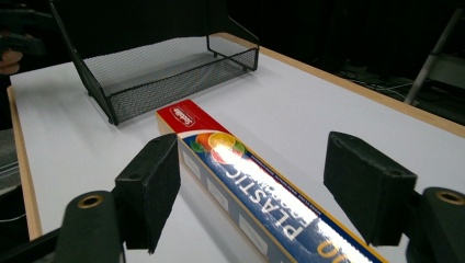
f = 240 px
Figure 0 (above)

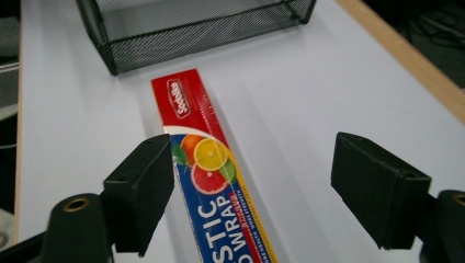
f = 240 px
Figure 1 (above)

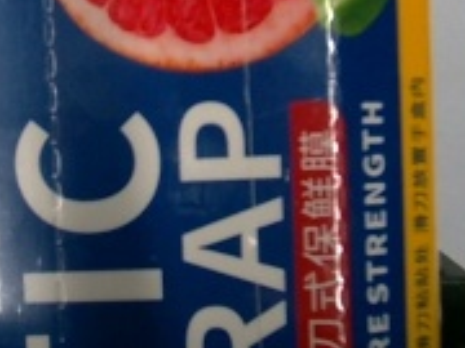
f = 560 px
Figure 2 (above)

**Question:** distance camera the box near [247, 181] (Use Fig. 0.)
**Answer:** 21.6 cm

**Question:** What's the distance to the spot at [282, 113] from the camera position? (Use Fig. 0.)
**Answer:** 40.3 cm

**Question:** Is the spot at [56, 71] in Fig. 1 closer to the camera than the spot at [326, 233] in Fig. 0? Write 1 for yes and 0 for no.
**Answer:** 0

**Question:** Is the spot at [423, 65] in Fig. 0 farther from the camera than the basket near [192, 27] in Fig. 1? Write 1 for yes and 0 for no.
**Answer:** 1

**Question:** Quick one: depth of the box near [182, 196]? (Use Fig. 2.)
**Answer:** 6.8 cm

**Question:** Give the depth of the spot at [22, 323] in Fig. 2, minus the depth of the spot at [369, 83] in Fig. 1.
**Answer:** -27.1 cm

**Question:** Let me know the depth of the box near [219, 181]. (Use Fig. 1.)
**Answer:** 19.5 cm

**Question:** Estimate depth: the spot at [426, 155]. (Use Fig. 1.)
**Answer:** 28.3 cm

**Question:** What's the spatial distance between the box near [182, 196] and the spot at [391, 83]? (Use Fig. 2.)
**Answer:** 2.8 cm

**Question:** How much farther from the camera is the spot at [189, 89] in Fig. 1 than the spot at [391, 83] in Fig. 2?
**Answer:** 17.2 cm

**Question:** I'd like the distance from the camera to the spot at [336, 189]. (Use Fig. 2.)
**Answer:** 7.1 cm

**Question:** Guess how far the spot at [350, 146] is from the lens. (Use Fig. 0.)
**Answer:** 8.3 cm

